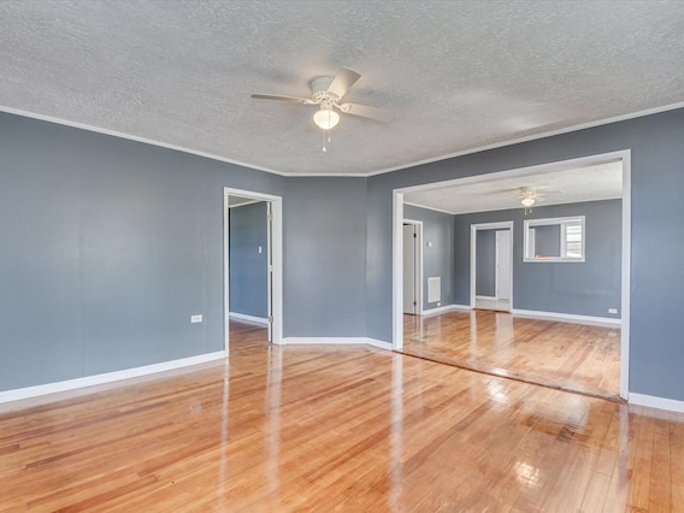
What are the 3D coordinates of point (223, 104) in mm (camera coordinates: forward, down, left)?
(2928, -1292, 1005)

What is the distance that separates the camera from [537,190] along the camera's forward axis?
19.9ft

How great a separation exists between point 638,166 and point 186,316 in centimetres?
498

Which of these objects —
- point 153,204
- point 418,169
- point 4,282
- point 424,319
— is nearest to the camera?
point 4,282

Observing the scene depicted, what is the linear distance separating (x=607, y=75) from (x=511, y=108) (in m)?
0.69

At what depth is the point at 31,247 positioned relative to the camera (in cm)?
319

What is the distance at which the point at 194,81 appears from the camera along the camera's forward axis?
8.38ft

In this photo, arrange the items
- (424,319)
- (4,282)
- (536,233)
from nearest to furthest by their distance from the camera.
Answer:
(4,282)
(424,319)
(536,233)

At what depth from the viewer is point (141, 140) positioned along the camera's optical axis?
12.6ft

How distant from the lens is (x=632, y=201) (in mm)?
3128

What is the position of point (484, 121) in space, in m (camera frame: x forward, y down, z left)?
(3.24, -1.28, -1.35)

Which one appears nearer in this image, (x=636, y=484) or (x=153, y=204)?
(x=636, y=484)

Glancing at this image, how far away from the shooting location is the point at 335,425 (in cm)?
269

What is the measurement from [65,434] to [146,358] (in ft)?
4.38

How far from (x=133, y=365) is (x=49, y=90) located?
106 inches

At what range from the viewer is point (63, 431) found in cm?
259

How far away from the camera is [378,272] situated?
17.1 feet

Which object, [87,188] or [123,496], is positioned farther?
[87,188]

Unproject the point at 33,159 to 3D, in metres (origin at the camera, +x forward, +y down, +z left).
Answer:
(3.21, -0.90, 2.86)

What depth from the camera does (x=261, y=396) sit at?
3.26 metres

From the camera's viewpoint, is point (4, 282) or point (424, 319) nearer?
point (4, 282)

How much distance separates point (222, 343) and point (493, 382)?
331 centimetres

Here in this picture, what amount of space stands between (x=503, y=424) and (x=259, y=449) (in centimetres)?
187
